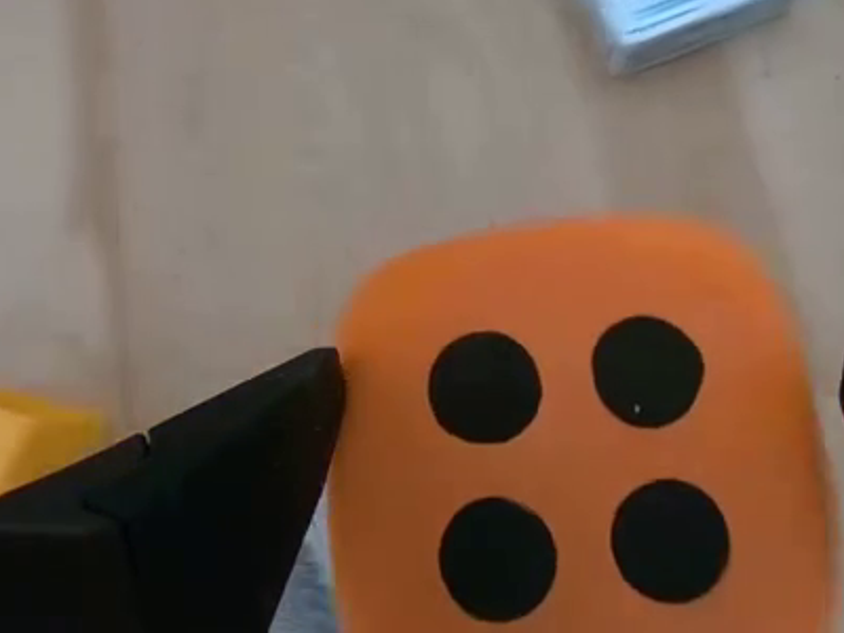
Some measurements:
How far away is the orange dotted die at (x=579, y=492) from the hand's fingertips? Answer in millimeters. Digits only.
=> 18
